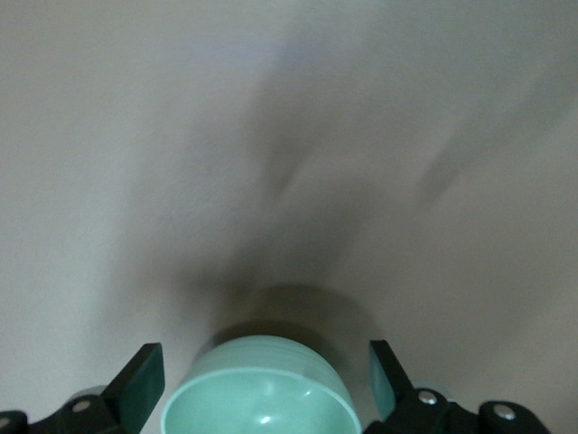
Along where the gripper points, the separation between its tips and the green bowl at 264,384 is 3.4 in.
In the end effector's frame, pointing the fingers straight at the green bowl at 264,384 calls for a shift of 0.3 in to the left and 2.9 in down.
